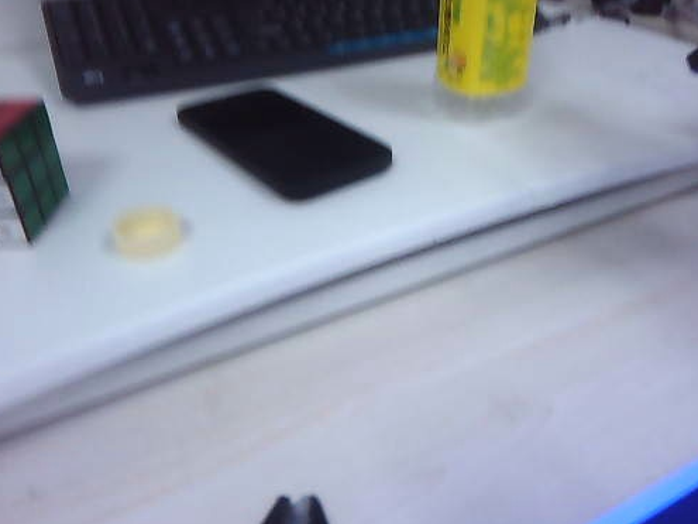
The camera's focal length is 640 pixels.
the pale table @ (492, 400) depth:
31.8 centimetres
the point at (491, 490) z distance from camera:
27.7 centimetres
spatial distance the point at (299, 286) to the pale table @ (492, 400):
11.3 centimetres
